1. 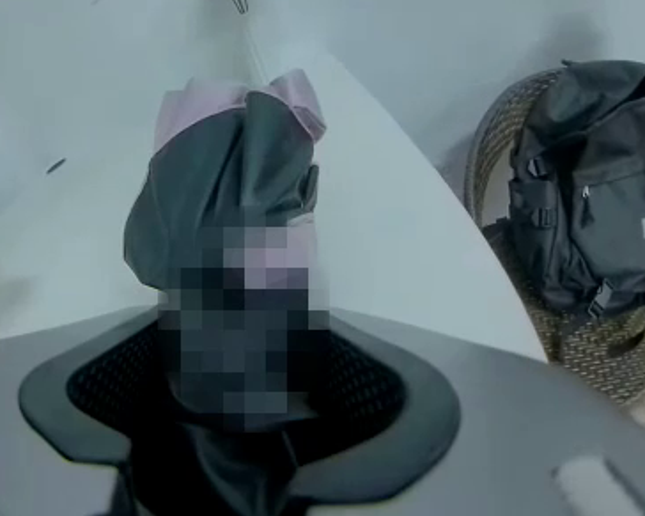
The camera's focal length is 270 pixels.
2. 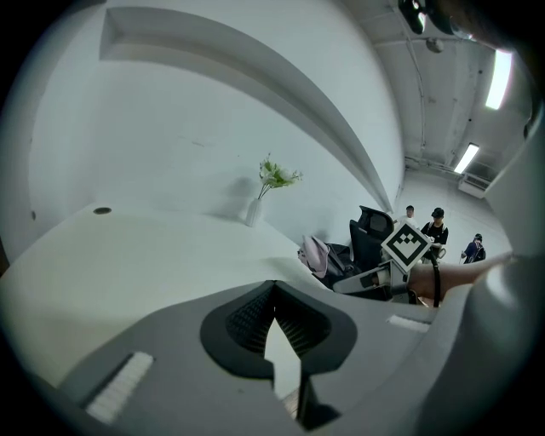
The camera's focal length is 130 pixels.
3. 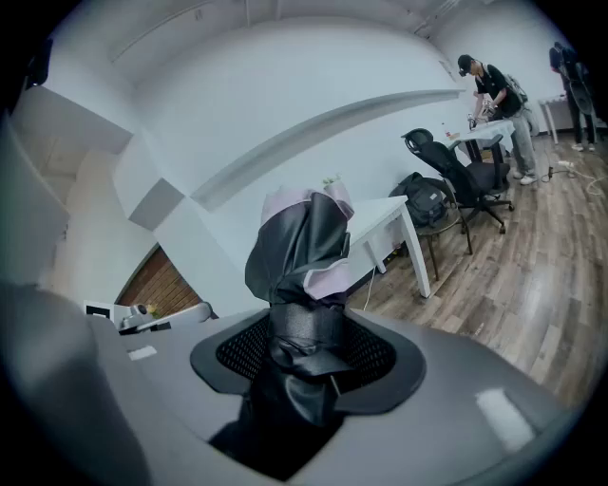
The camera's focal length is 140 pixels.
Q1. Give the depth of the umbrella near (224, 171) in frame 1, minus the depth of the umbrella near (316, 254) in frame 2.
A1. -172 millimeters

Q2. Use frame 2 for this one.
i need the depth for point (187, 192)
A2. 460 millimeters

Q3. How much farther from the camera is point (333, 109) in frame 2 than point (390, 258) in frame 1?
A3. 378 millimeters

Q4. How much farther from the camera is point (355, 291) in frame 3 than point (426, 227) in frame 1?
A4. 1078 millimeters

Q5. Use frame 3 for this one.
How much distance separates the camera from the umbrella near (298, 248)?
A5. 101 millimeters

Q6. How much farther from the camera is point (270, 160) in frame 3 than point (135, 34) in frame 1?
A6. 688 millimeters

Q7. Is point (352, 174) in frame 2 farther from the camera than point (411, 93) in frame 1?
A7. Yep

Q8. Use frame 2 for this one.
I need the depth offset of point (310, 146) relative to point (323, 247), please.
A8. 439 millimeters

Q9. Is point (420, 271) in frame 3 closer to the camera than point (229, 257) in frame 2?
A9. Nope

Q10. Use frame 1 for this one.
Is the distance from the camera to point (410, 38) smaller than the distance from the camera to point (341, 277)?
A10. Nope

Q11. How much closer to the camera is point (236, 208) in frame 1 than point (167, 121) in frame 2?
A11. 229 millimeters

